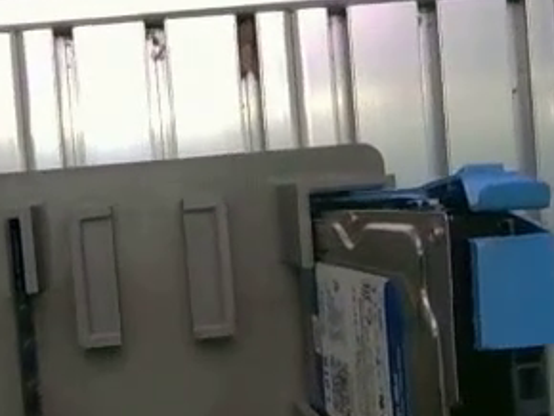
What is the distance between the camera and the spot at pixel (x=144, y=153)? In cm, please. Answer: I'd say 32.3cm.
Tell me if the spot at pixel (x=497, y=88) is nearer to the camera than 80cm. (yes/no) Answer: Yes.
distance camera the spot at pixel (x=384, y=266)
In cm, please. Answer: Close to 22.5cm.
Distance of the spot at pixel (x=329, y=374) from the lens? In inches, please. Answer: Approximately 11.5in.
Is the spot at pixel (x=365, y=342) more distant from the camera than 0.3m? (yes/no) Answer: No.
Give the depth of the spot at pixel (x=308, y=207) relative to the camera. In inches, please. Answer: I'd estimate 11.5in.
